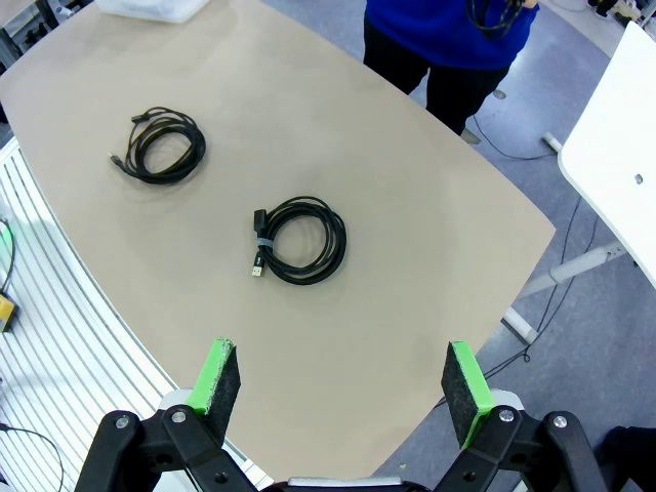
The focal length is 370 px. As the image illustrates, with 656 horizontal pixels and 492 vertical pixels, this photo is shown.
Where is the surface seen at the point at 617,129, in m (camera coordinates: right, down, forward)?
(0.728, -0.315, 0.695)

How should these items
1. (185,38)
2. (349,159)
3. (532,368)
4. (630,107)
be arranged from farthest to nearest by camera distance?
(532,368) → (630,107) → (185,38) → (349,159)

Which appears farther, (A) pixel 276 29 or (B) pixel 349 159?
(A) pixel 276 29

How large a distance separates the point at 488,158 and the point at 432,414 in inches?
48.15

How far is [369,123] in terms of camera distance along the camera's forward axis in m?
0.602

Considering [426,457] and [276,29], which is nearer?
[276,29]

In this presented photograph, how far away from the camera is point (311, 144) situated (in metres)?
0.581

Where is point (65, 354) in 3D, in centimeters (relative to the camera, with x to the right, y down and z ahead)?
(-51.9, 19.6, 58.1)

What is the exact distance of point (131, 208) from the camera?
1.729ft

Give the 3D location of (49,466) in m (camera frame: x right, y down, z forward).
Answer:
(-0.568, 0.432, 0.504)

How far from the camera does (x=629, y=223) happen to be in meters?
0.612

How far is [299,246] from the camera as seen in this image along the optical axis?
529 millimetres

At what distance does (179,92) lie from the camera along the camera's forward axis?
1.961 ft

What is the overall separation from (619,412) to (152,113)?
7.264ft

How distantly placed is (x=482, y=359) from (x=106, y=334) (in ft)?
4.441

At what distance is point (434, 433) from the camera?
52.27 inches

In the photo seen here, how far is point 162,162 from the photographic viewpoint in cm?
55.3

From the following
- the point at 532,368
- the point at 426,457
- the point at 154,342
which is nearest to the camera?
the point at 154,342

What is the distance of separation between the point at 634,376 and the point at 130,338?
2.187m

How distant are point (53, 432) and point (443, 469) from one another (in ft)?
4.460

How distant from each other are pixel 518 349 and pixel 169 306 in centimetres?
143.1

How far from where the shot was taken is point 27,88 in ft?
1.939

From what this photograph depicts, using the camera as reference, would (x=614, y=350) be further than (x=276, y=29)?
Yes
